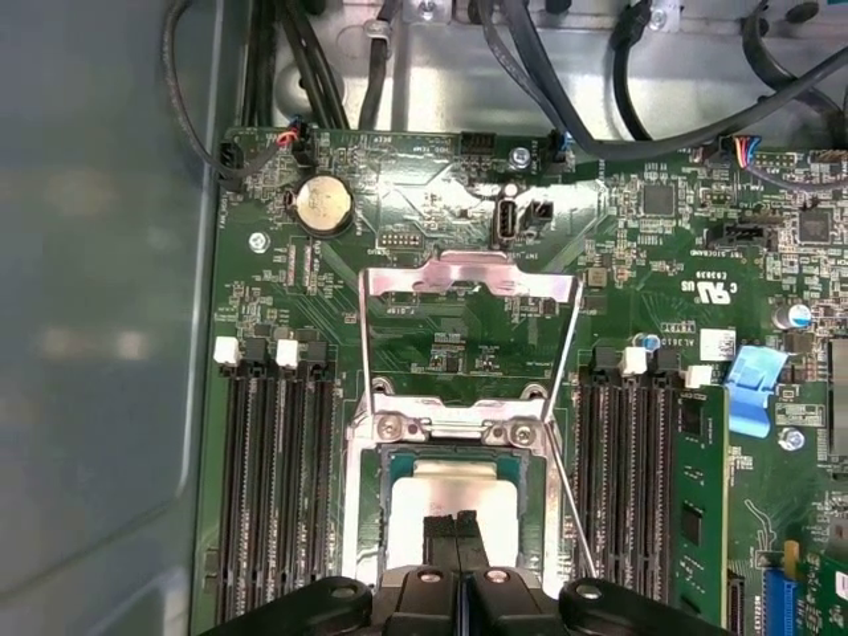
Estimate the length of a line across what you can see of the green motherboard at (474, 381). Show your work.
Physical size ≈ 22.5 cm
Edges: (209, 381), (833, 382)
Size in pixels = √((833 - 209)² + (382 - 381)²) = 624 px
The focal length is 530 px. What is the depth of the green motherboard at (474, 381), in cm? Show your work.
Distance = focal length · physical size / size in pixels = 530 · 22.5 / 624 = 19.1 cm
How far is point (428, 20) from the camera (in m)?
0.211
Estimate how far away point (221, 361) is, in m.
0.172
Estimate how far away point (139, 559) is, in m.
0.154
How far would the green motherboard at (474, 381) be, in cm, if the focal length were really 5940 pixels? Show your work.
Distance = focal length · physical size / size in pixels = 5940 · 22.5 / 624 = 214.2 cm
